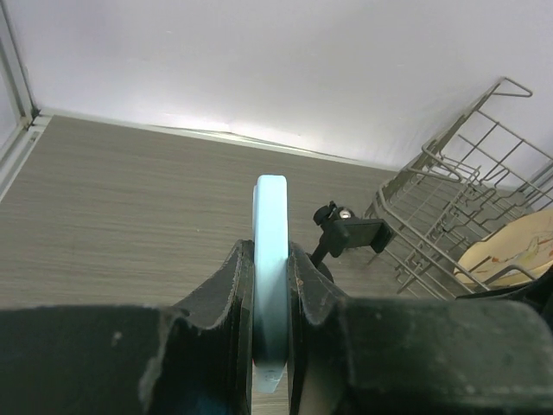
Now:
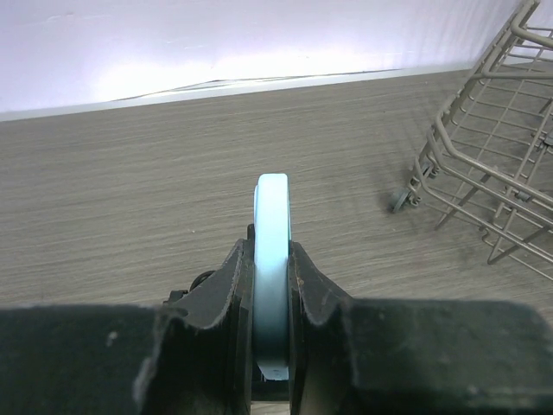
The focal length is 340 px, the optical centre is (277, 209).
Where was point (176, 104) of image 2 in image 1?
[198, 140]
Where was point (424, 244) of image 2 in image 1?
[359, 276]
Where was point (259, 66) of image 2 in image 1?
[264, 131]
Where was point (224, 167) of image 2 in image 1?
[227, 192]
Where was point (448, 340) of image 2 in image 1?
on the gripper
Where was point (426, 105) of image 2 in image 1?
[374, 188]
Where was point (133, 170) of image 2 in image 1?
[158, 177]
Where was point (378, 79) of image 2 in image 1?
[345, 163]
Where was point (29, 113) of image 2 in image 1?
[78, 115]
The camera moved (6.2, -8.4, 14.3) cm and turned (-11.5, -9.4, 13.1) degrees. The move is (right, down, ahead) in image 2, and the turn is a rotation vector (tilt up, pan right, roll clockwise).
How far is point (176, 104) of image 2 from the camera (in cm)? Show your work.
Match in image 1: (198, 140)
Lens distortion: small
Corrected for the turn = (198, 140) rotated by (11.5, 9.4, -13.1) degrees = (230, 83)
Shift in x = 230 - 176 = 54 px
Pixels from centre = 230 - 277 = -47 px
Depth = (focal length * move right - pixels from centre * move ahead) / shift = (340 * 6.2 - (-47) * 14.3) / 54 = (2108 - (-672.1)) / 54 = 2780.1 / 54 = 51.5 cm
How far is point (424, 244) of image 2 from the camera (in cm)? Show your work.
Match in image 1: (359, 276)
Lens distortion: small
Corrected for the turn = (359, 276) rotated by (11.5, 9.4, -13.1) degrees = (425, 182)
Shift in y = 182 - 244 = -62 px
Pixels from centre = 182 - 209 = -27 px
Depth = (focal length * move down - pixels from centre * move ahead) / shift = (340 * (-8.4) - (-27) * 14.3) / (-62) = (-2856 - (-386.1)) / (-62) = -2469.9 / (-62) = 39.8 cm
